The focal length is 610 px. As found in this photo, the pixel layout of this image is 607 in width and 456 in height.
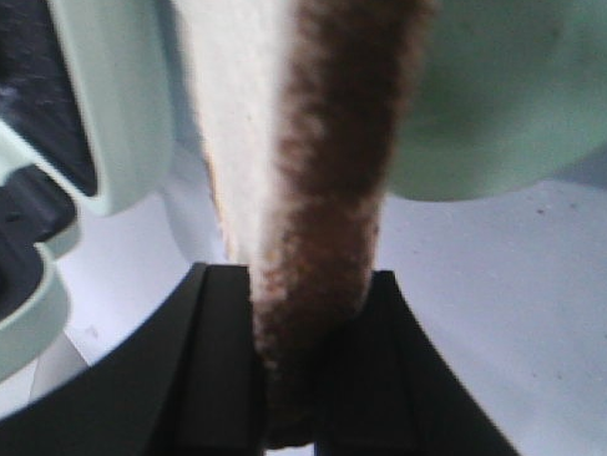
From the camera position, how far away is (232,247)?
159 millimetres

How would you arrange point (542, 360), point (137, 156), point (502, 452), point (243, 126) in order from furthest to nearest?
point (137, 156) > point (542, 360) > point (243, 126) > point (502, 452)

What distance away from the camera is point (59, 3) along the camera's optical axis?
19.6cm

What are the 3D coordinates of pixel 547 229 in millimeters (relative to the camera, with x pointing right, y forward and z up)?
(64, 163, 0)

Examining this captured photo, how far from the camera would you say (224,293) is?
10.6cm

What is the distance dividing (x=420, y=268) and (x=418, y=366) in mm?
124

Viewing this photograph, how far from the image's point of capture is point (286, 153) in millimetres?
69

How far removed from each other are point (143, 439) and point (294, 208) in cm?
3.0

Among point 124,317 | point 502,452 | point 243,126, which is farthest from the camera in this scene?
point 124,317

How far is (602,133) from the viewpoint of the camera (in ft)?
0.389

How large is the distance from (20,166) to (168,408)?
10.43 inches

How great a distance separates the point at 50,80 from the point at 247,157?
0.155 m

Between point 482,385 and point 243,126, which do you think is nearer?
point 243,126

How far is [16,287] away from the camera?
0.247 meters

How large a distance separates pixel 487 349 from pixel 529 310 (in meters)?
0.026

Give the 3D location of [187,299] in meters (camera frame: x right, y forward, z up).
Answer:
(-0.019, 0.102, -0.012)

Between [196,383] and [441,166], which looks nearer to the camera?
[196,383]

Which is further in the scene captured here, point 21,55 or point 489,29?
point 21,55

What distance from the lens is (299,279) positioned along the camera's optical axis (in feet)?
0.270

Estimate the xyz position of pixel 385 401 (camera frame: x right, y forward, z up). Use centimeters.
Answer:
(1.1, 8.1, -2.2)

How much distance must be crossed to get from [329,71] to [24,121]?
272 mm

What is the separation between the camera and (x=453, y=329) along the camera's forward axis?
0.688 feet

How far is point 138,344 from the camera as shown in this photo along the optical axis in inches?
3.50
